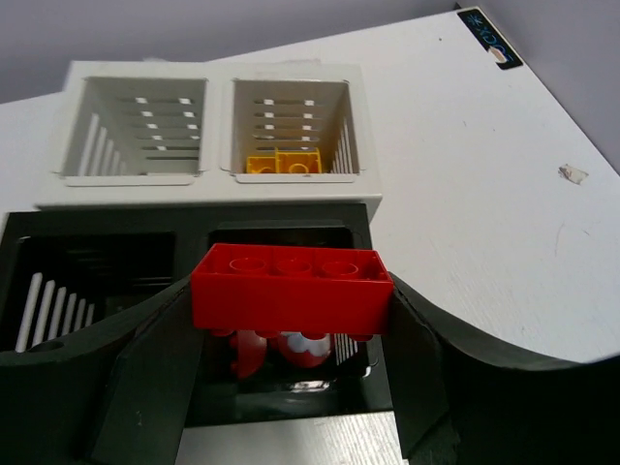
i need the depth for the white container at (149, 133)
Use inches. 11.1 inches
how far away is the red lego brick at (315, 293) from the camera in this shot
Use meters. 0.119 meters
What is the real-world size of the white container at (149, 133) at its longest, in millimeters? 185 millimeters
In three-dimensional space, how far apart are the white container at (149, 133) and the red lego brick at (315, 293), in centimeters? 22.6 centimeters
